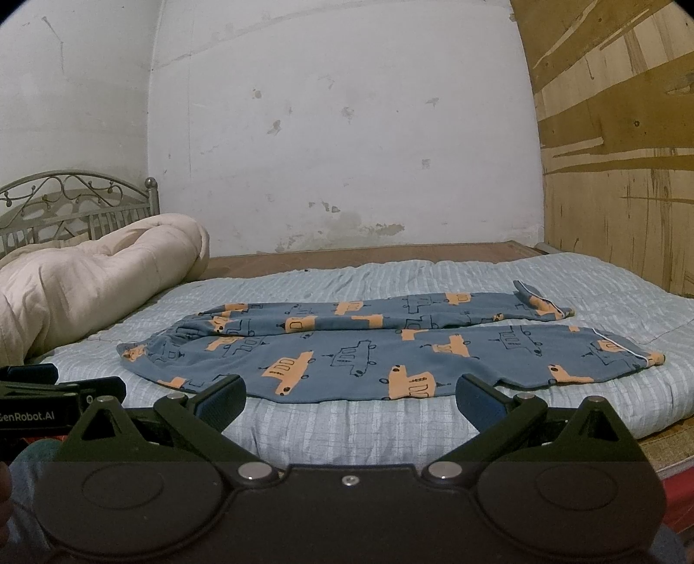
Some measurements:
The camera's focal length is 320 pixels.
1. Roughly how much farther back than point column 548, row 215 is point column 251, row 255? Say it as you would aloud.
Thirty-nine centimetres
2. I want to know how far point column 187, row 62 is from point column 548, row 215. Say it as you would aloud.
Two hundred thirty-six centimetres
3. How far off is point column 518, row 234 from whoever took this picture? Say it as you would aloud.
One hundred fifty centimetres
